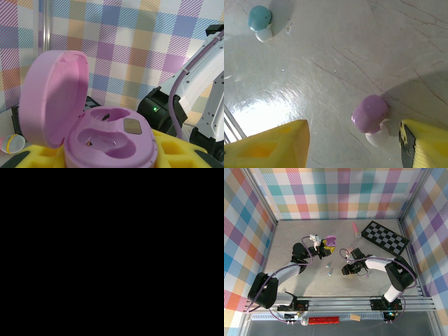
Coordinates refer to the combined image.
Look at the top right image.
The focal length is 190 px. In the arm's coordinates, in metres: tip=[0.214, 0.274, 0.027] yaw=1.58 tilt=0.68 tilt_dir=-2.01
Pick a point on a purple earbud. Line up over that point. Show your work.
Purple earbud: at (370, 114)
Spot straight below the gripper: (360, 124)
Offset right in the image ≈ 0.005 m
Offset up in the image ≈ 0.007 m
Image right, in the arm's axes = (cos(yaw), sin(yaw)) = (cos(1.58), sin(1.58)) = (-0.009, 1.000)
Image up, in the arm's axes = (-sin(yaw), cos(yaw)) = (-1.000, -0.009)
Move = offset right · image right + offset up · image up = 0.005 · (-0.009, 1.000) + 0.007 · (-1.000, -0.009) = (-0.007, 0.005) m
Goal = tip + move = (0.214, 0.274) + (-0.007, 0.005) = (0.207, 0.279) m
Distance to move = √((-0.007)² + 0.005²) = 0.009 m
Lined up before the move (within 0.02 m)? 0.009 < 0.02, so yes
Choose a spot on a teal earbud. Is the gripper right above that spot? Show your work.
Teal earbud: at (259, 19)
Spot straight below the gripper: (360, 124)
Offset right in the image ≈ -0.090 m
Offset up in the image ≈ 0.055 m
Image right, in the arm's axes = (cos(yaw), sin(yaw)) = (cos(1.58), sin(1.58)) = (-0.009, 1.000)
Image up, in the arm's axes = (-sin(yaw), cos(yaw)) = (-1.000, -0.009)
Move = offset right · image right + offset up · image up = -0.090 · (-0.009, 1.000) + 0.055 · (-1.000, -0.009) = (-0.054, -0.090) m
Goal = tip + move = (0.214, 0.274) + (-0.054, -0.090) = (0.160, 0.184) m
Distance to move = √((-0.054)² + (-0.090)²) = 0.105 m
Lined up (within 0.02 m)? 0.105 ≥ 0.02, so no
